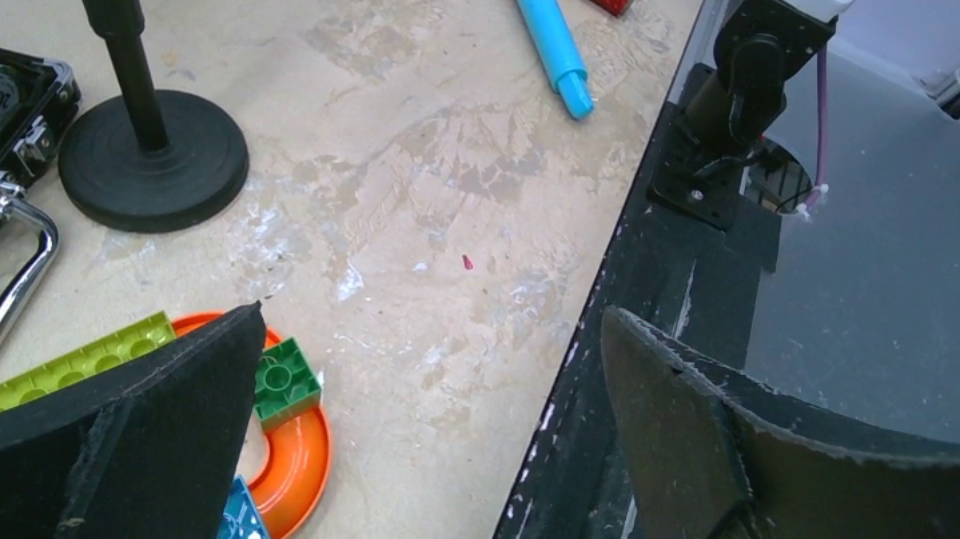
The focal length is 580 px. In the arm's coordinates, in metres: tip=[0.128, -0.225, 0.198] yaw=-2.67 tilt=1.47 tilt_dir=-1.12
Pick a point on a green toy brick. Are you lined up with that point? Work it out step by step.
Green toy brick: at (70, 366)
Going straight down, the gripper lands at: (367, 478)
Gap right in the picture: about -0.150 m
Gap up in the picture: about 0.038 m
Picture right, in the arm's axes = (cos(yaw), sin(yaw)) = (cos(-2.67), sin(-2.67)) = (-0.891, -0.454)
Picture up, in the arm's axes = (-sin(yaw), cos(yaw)) = (0.454, -0.891)
Move = gap right * picture right + gap up * picture up = -0.150 * (-0.891, -0.454) + 0.038 * (0.454, -0.891) = (0.151, 0.034) m
Target = tip + move = (0.128, -0.225) + (0.151, 0.034) = (0.279, -0.191) m
Length of the move = sqrt(0.151^2 + 0.034^2) = 0.155 m
Lined up (within 0.02 m)? 0.155 >= 0.02, so no
